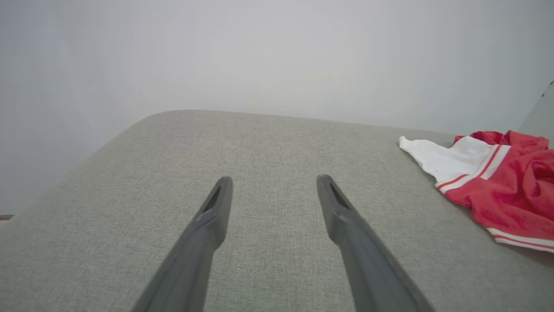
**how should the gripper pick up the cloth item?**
Pinch a raised fold and lift slowly so the fabric doesn't slip or drag.

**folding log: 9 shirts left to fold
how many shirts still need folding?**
There are 9 shirts left to fold.

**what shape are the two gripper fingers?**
Long and tapered, narrowing toward the tips

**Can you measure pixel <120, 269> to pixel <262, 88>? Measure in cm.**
About 48.4 centimeters.

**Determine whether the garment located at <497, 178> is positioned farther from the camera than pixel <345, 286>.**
Yes.

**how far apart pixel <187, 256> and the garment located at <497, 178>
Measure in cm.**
About 37.7 centimeters.

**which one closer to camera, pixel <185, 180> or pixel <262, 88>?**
Pixel <185, 180>.

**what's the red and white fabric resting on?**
It's lying on the grey textured surface.

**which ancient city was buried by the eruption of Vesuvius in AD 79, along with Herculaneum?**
Pompeii was buried along with Herculaneum.

